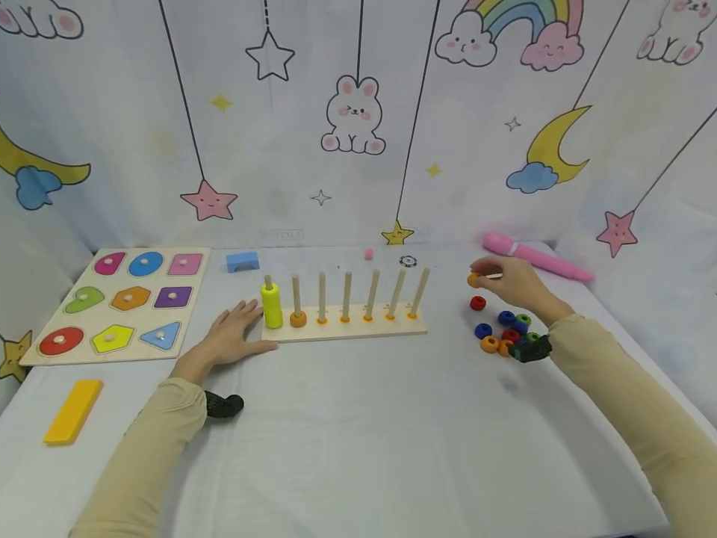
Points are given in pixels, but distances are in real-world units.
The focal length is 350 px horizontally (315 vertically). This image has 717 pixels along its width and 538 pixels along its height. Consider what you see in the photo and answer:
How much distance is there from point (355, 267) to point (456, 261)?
0.772 feet

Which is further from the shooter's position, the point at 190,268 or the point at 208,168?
the point at 190,268

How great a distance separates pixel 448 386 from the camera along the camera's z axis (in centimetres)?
53.8

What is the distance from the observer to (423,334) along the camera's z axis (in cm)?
62.7

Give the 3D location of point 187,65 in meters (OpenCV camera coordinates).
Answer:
(-0.249, -0.329, 0.511)

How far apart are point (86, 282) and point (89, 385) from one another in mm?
246

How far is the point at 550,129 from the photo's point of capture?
65.9 centimetres

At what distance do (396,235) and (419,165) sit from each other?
7.31 inches

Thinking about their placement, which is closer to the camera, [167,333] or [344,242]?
[167,333]

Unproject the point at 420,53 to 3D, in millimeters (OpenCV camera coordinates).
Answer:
(94, -363, 535)

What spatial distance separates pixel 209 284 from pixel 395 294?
1.188 ft

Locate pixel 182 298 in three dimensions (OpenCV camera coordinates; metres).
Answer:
(-0.322, 0.059, 0.642)

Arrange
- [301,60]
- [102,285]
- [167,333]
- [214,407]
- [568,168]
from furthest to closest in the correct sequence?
1. [568,168]
2. [102,285]
3. [167,333]
4. [301,60]
5. [214,407]

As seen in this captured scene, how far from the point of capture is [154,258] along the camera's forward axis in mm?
710

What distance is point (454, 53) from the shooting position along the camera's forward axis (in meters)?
0.539

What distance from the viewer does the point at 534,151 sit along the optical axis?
694 mm

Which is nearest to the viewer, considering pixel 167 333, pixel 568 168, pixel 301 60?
pixel 301 60

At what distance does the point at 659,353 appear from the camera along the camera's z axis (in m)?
0.604

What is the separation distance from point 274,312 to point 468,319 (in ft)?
1.156

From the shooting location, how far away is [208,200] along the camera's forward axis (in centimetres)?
66.8

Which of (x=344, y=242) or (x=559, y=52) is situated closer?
(x=559, y=52)

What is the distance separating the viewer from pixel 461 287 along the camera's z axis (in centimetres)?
72.9

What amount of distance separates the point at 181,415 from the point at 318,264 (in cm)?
42.4
